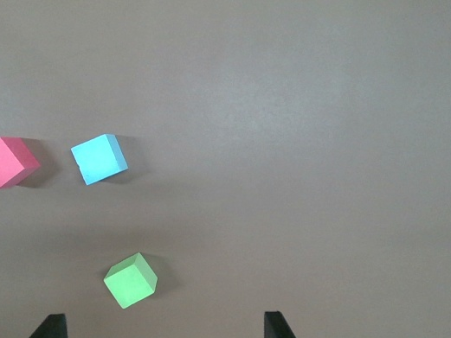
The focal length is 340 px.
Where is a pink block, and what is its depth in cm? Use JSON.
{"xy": [7, 161], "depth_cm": 50.6}
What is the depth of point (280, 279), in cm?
59.1
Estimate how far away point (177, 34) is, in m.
0.531
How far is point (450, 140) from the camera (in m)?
0.547
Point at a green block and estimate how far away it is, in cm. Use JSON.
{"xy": [130, 280], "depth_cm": 53.3}
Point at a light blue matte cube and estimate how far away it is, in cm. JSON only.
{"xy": [99, 158], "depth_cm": 50.3}
